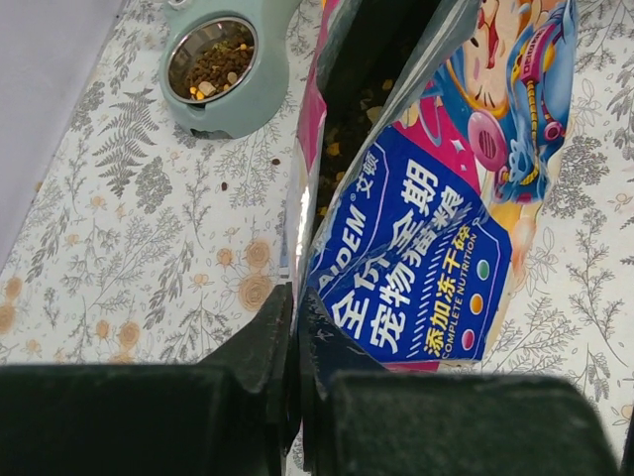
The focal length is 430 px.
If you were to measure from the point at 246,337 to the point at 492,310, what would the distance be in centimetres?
19.2

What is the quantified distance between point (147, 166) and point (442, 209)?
0.44m

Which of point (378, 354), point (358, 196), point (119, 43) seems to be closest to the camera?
point (358, 196)

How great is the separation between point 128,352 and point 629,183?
520 millimetres

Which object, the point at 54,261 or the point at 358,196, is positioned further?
the point at 54,261

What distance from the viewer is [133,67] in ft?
1.92

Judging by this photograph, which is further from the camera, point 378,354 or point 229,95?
point 229,95

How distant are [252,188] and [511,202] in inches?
11.63

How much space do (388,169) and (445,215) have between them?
45mm

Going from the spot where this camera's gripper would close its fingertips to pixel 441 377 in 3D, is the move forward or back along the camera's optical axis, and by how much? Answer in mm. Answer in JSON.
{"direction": "back", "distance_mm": 116}

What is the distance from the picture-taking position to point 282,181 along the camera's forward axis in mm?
470

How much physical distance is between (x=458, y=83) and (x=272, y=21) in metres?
0.36

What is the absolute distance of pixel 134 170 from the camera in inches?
21.06

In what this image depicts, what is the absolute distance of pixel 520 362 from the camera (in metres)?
0.36

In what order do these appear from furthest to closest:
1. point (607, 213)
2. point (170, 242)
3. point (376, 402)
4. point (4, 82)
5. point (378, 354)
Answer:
point (4, 82) → point (170, 242) → point (607, 213) → point (378, 354) → point (376, 402)

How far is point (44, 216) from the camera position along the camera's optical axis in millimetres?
559

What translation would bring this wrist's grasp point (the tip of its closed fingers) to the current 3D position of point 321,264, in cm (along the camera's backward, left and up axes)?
(-0.4, -0.9, 1.1)

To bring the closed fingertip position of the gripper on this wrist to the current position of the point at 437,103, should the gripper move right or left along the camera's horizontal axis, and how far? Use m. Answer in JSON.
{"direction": "right", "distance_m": 0.063}

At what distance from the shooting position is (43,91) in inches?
22.41

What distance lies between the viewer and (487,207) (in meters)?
0.23

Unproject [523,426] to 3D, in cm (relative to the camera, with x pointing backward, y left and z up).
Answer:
(-3.1, -1.5, -1.4)

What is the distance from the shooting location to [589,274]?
364 millimetres

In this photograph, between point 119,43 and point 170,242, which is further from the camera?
point 119,43

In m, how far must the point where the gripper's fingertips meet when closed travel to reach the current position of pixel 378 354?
0.07

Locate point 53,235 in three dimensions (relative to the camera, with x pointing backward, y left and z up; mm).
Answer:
(-544, 346, 3)

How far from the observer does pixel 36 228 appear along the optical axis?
557 millimetres

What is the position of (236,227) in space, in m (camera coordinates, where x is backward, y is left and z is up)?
(-0.471, 0.090, 0.012)
